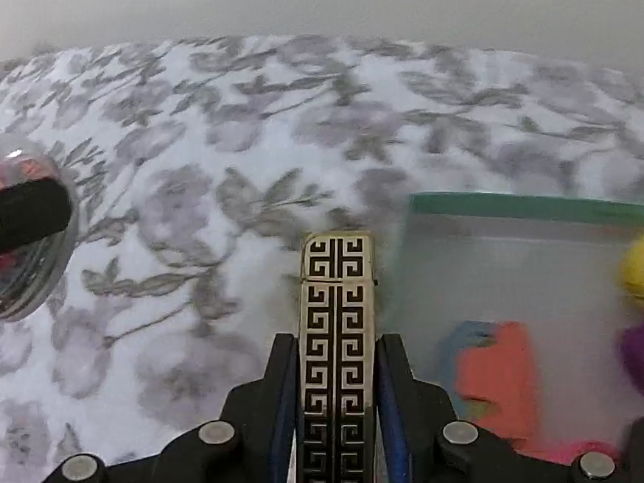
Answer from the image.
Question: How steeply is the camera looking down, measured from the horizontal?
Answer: roughly 54°

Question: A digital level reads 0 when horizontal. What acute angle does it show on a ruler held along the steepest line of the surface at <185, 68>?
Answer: roughly 0°

